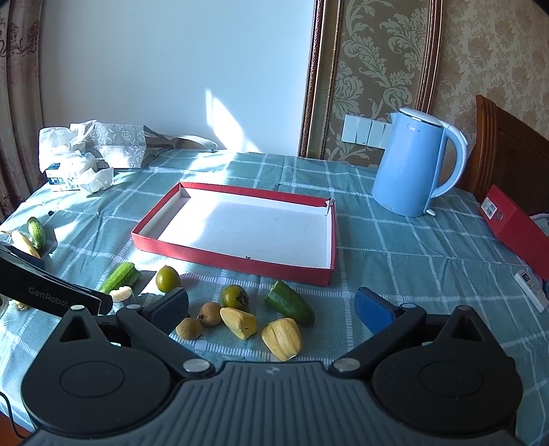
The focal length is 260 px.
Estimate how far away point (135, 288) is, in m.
0.325
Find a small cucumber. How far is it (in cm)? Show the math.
Location: (281, 297)
Edge pixels: (270, 289), (314, 320)
Size in pixels = √((314 - 270)² + (320 - 289)²) = 54 px
Physical size ≈ 6.7 cm
Depth = focal length × physical size / size in pixels = 260 × 6.7 / 54 = 32.3 cm
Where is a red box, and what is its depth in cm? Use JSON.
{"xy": [275, 234], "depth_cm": 44.2}
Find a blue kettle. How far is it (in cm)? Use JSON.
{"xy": [405, 188], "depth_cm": 51.6}
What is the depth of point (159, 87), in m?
0.772
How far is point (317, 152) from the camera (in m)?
0.793
